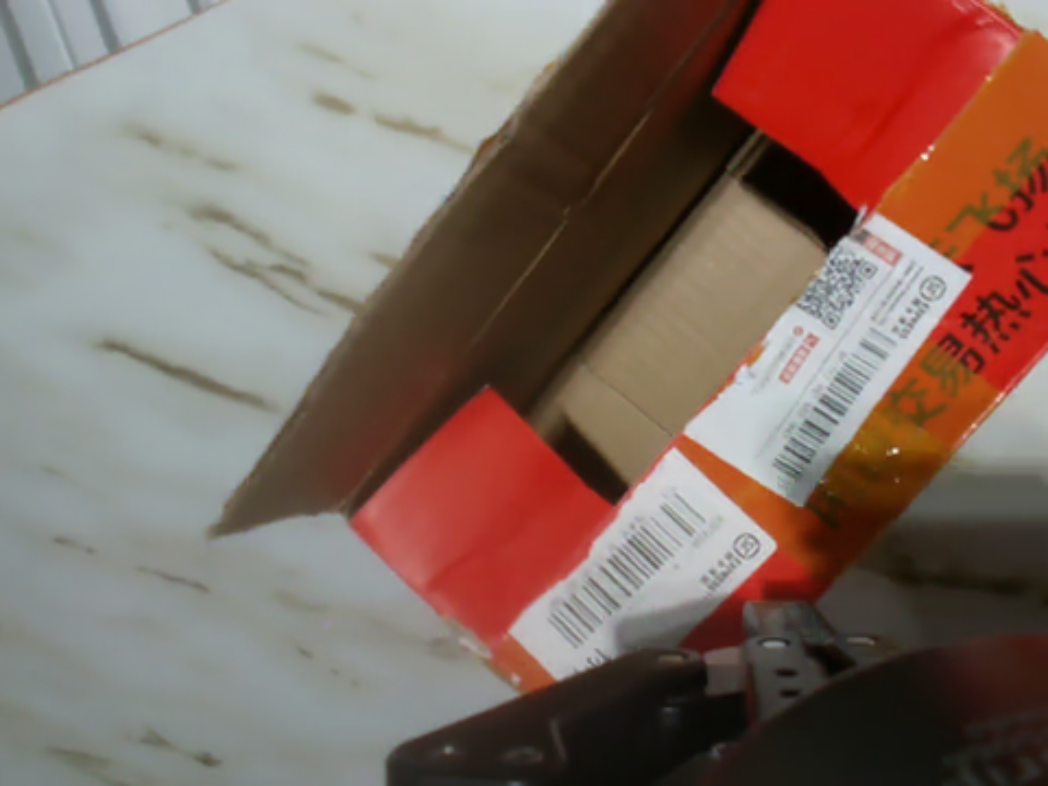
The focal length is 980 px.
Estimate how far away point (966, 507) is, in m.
0.406
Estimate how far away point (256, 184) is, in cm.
44.1
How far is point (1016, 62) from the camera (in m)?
0.238
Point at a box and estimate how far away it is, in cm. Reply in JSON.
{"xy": [618, 252], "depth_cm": 35.8}
